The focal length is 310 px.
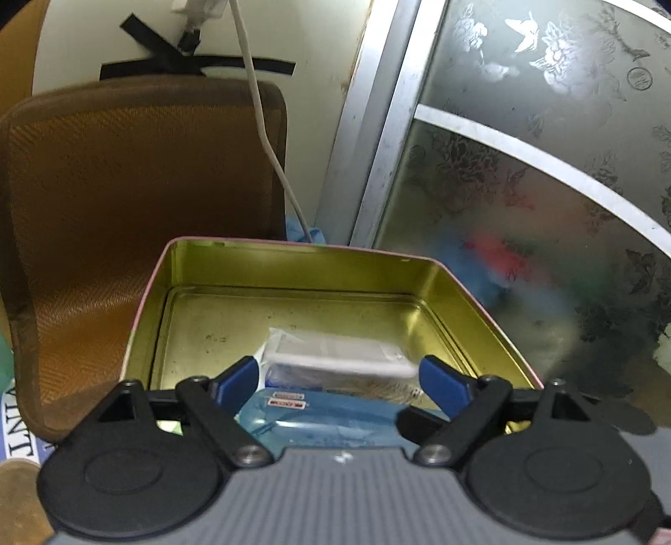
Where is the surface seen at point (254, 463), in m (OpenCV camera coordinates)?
(-0.019, 0.037, 0.057)

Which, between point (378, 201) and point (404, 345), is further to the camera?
point (378, 201)

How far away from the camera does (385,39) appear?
13.18 inches

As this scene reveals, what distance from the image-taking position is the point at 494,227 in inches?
14.54

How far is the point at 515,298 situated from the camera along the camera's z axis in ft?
1.23

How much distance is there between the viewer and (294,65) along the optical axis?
0.32 metres

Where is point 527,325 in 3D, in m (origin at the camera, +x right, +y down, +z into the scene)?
(0.248, 0.052, 0.370)

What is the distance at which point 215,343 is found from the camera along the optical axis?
26.5 cm

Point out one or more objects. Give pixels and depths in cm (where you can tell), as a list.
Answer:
- white cable (262, 133)
- white packet (335, 356)
- blue plastic packet (319, 419): 16.9 cm
- open tin box (293, 260): 32.2 cm

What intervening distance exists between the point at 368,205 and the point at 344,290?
7.39 inches

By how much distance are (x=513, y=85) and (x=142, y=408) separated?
448mm

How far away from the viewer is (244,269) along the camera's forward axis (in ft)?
1.02

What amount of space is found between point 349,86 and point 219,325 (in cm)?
37.4

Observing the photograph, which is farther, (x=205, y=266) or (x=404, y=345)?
(x=404, y=345)

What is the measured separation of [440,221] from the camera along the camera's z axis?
0.43 meters

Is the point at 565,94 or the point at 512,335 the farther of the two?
the point at 512,335

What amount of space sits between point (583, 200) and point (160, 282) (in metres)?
0.45

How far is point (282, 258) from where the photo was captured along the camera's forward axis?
0.32 metres
